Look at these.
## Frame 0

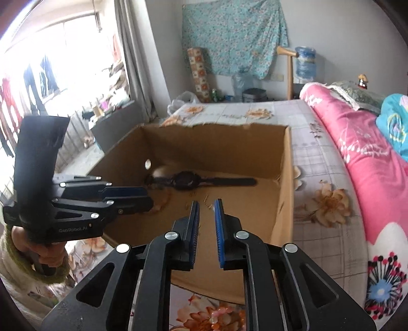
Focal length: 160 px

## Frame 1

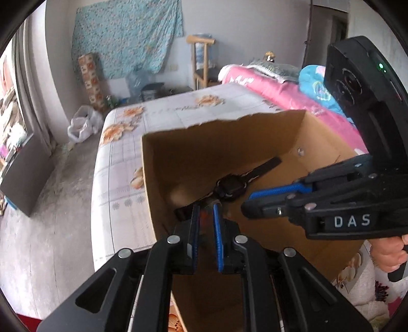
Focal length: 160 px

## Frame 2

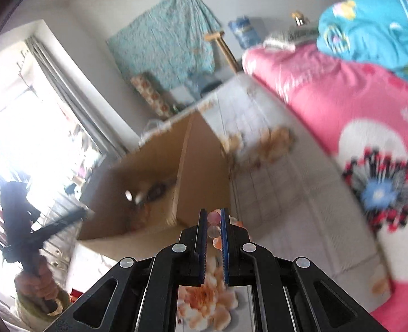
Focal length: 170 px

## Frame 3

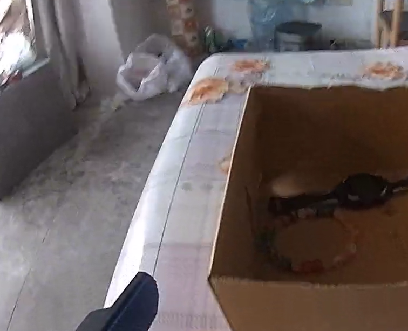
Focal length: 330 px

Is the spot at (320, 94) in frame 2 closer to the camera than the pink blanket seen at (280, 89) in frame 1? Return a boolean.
true
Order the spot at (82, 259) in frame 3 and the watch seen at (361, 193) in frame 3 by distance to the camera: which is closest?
the watch seen at (361, 193) in frame 3
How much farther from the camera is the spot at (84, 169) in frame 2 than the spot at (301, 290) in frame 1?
152.7 cm
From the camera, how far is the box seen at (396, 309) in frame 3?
approximately 14.4 cm
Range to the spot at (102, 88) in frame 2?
approximately 152.1 cm
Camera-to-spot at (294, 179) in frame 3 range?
approximately 35.5 cm
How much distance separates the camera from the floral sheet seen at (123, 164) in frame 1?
approximately 29.8 cm
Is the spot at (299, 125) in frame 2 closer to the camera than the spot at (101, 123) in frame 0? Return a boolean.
true
